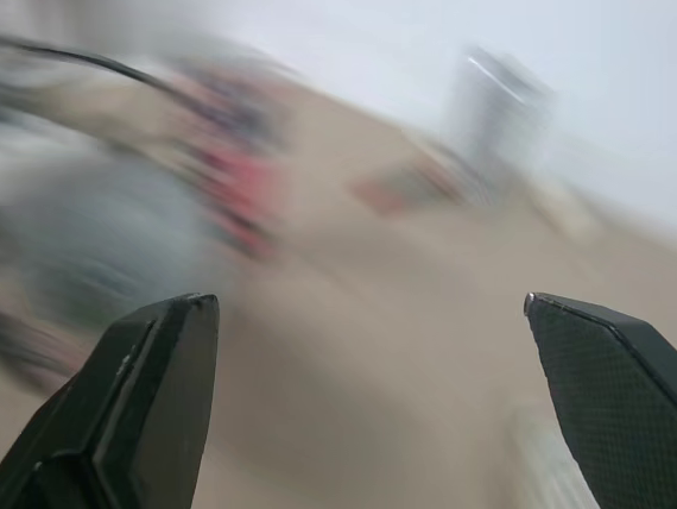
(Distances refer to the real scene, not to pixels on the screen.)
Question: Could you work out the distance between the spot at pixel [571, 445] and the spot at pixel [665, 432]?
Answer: roughly 2.7 centimeters

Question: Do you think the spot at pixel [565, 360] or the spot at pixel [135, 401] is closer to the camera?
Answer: the spot at pixel [135, 401]

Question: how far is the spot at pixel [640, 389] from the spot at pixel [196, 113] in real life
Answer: roughly 30.5 centimeters

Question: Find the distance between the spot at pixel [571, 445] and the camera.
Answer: roughly 8.6 centimeters

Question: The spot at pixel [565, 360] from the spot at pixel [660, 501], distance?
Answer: roughly 2.9 centimeters

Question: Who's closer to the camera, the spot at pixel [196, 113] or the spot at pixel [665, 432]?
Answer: the spot at pixel [665, 432]

